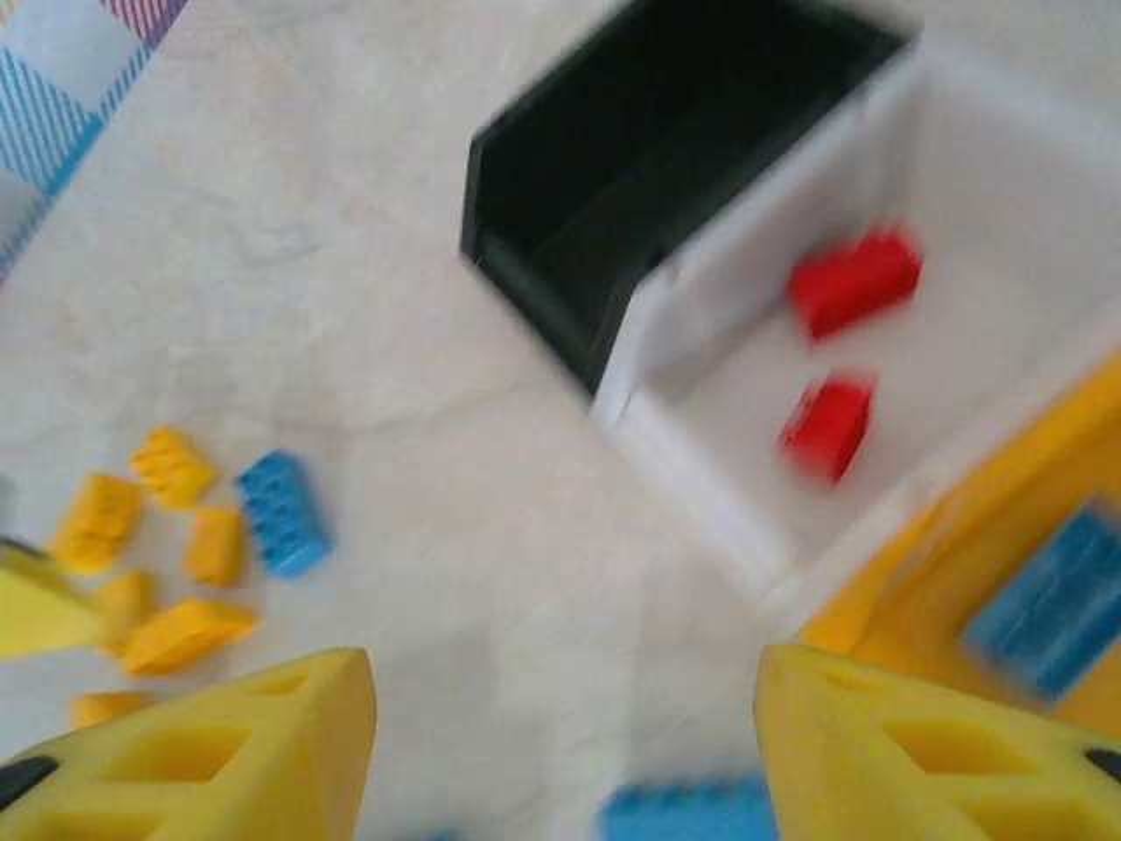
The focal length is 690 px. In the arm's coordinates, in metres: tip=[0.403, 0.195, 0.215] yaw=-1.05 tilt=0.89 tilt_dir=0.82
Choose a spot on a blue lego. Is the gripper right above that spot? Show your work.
Blue lego: at (1051, 601)
Spot straight below the gripper: (741, 687)
Gap right in the picture ~ 0.104 m
Gap up in the picture ~ 0.025 m
Picture right, in the arm's axes = (cos(yaw), sin(yaw)) = (cos(-1.05), sin(-1.05)) = (0.498, -0.867)
Picture up, in the arm's axes = (-sin(yaw), cos(yaw)) = (0.867, 0.498)
Move = gap right * picture right + gap up * picture up = 0.104 * (0.498, -0.867) + 0.025 * (0.867, 0.498) = (0.073, -0.078) m
Target = tip + move = (0.403, 0.195) + (0.073, -0.078) = (0.476, 0.117) m
Distance to move = sqrt(0.073**2 + (-0.078)**2) = 0.107 m
Lined up (within 0.02 m)? 0.107 >= 0.02, so no
